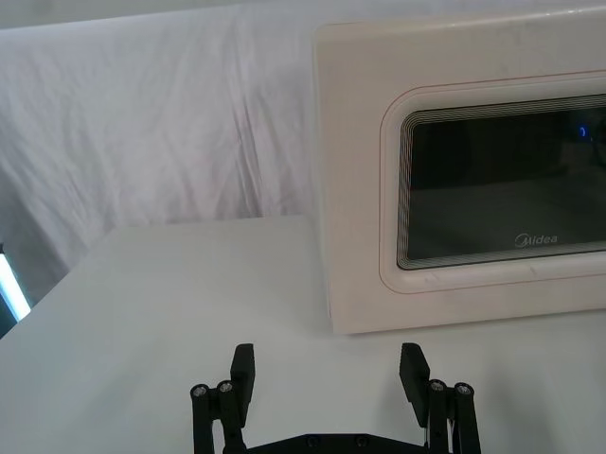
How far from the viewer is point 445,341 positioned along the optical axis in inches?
12.86

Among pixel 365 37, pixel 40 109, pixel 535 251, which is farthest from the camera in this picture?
pixel 40 109

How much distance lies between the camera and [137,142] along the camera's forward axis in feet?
2.010

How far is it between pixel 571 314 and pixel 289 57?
476 millimetres

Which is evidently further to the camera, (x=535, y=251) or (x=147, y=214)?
(x=147, y=214)

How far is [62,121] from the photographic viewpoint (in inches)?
23.55

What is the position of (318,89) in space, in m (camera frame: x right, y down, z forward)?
(0.008, -0.085, 0.229)

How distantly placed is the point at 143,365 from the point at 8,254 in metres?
0.569

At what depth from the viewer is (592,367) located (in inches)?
11.41

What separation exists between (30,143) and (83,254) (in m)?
0.217

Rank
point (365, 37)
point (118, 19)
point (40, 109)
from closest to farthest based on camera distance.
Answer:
point (365, 37)
point (118, 19)
point (40, 109)

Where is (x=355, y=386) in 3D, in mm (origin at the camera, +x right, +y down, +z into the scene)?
(40, 127, 300)

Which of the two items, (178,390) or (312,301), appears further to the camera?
(312,301)

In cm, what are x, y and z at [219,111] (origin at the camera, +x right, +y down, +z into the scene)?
(-13.6, -18.4, 58.9)

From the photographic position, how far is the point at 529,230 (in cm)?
29.3

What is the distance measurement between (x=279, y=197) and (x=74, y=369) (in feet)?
1.308

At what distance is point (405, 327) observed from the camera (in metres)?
0.324

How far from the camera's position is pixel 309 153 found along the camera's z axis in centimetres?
61.9

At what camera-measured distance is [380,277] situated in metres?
0.297

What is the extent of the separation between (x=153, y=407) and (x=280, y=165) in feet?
1.374

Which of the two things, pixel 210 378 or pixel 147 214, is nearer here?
pixel 210 378

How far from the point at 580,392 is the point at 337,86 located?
280mm

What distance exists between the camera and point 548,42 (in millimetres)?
224
